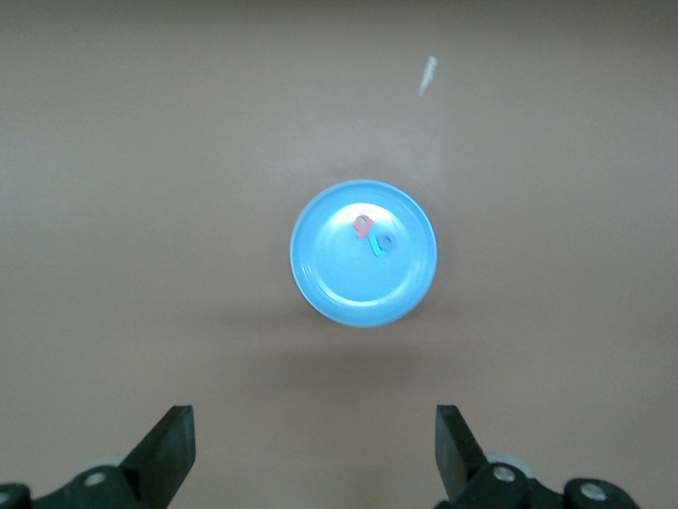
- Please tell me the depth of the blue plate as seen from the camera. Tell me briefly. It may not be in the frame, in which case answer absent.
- 57.3 cm from the camera.
